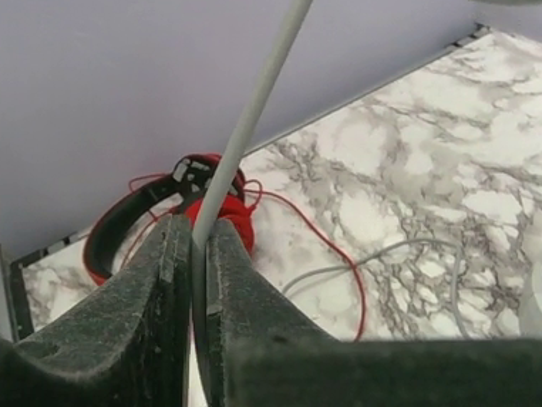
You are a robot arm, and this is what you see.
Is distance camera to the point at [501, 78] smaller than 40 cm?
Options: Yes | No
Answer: No
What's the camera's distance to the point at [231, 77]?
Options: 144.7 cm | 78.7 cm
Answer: 78.7 cm
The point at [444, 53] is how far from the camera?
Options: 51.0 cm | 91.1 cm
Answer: 91.1 cm
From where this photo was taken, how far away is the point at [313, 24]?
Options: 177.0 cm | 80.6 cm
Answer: 80.6 cm
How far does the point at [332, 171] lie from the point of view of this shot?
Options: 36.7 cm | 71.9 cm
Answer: 71.9 cm
